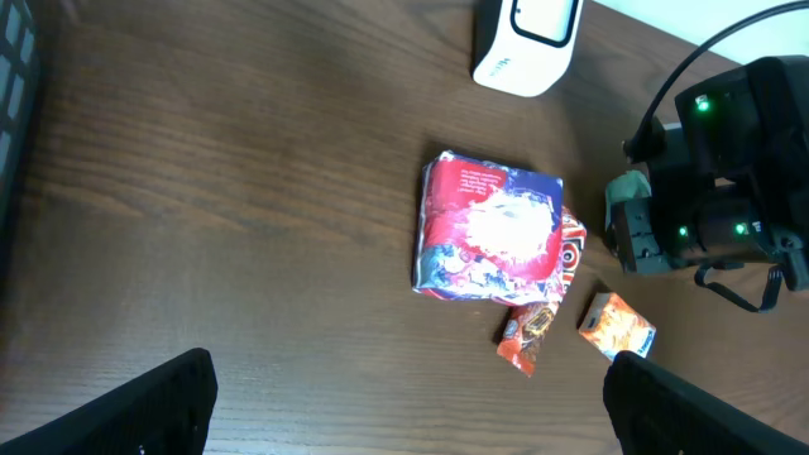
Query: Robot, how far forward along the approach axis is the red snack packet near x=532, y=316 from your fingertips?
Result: 24.1 centimetres
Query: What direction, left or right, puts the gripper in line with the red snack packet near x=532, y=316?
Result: right
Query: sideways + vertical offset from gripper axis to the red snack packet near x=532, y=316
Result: right: 11.8 centimetres / down: 17.3 centimetres
